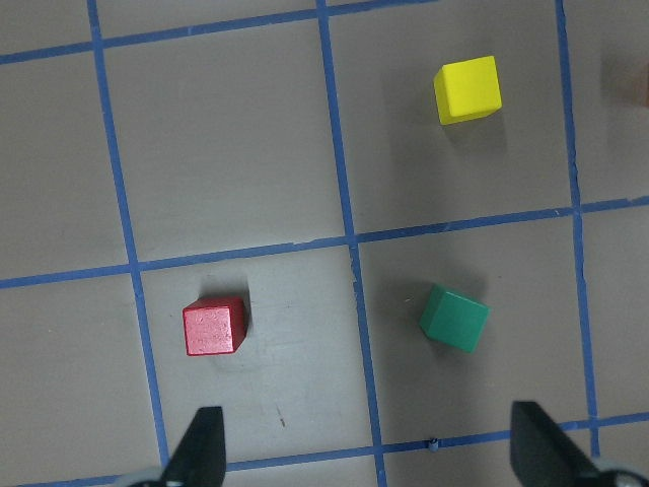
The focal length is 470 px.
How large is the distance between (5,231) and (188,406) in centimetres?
27.5

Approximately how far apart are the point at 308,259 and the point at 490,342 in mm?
218

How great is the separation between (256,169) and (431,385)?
30.2cm

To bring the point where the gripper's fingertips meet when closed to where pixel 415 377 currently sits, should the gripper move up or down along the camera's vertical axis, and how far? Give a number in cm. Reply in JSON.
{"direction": "down", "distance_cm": 8.8}

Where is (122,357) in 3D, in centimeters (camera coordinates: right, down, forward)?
(-22.7, 12.4, 52.1)

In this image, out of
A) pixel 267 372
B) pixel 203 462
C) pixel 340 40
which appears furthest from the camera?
pixel 267 372

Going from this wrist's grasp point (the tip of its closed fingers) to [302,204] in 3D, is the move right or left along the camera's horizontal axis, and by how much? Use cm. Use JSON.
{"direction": "left", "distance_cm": 3.9}

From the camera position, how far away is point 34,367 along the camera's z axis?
0.523 meters

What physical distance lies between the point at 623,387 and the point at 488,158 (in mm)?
293

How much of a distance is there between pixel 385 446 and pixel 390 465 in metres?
0.022

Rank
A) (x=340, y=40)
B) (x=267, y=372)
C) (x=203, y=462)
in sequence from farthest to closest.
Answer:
1. (x=267, y=372)
2. (x=340, y=40)
3. (x=203, y=462)

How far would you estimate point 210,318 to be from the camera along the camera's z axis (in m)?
0.469

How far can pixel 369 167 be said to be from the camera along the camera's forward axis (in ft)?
1.635

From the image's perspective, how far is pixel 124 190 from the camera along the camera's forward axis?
504 mm

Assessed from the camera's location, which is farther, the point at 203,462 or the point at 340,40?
the point at 340,40

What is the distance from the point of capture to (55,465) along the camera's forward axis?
53.3 cm

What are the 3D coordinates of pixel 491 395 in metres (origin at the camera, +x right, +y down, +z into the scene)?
(0.181, 0.165, 0.518)

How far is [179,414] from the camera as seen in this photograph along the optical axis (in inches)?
20.72

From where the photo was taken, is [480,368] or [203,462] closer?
[203,462]

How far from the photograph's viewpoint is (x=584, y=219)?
500 millimetres

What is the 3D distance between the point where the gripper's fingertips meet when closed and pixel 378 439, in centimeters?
40.1

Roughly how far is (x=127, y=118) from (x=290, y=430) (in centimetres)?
38.3

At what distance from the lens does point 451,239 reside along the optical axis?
504mm

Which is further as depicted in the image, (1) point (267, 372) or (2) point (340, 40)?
(1) point (267, 372)

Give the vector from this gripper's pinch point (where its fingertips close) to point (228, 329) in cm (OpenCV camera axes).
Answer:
(-11.1, 2.6, 31.0)

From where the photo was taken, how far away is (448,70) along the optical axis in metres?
0.442

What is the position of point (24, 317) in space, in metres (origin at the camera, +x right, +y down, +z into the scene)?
(-0.334, 0.079, 0.518)
